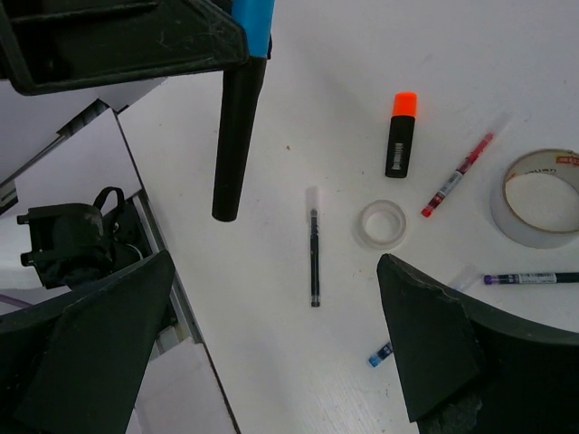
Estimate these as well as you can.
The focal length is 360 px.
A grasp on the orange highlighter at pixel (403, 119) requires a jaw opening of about 2.6 cm.
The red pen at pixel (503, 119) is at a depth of 38.7 cm.
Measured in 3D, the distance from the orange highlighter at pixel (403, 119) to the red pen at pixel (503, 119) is 10.7 cm.
